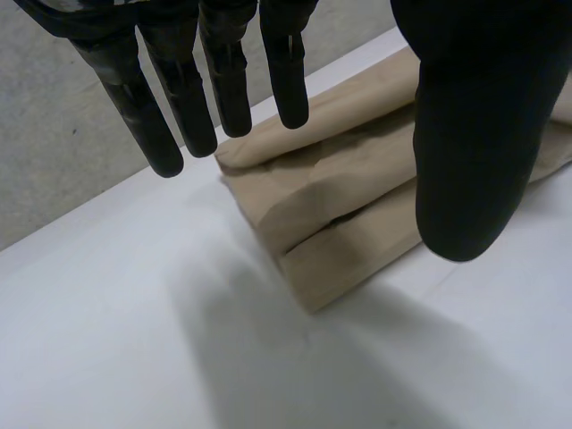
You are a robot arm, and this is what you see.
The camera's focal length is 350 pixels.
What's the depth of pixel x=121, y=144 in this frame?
51.2 cm

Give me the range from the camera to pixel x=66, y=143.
48.3 cm

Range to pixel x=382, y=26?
66.8 cm

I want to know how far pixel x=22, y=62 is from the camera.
44.9 cm

